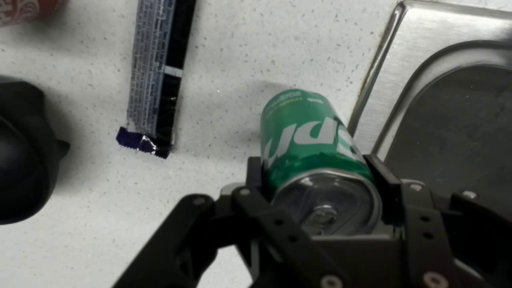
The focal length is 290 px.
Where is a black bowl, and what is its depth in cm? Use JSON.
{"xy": [23, 160], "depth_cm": 23.6}
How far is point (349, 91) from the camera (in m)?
0.243
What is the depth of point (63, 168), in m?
0.284
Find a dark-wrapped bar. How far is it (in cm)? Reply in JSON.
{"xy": [156, 67], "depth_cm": 21.4}
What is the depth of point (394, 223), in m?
0.131
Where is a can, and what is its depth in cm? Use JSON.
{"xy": [307, 132], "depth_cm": 14.5}
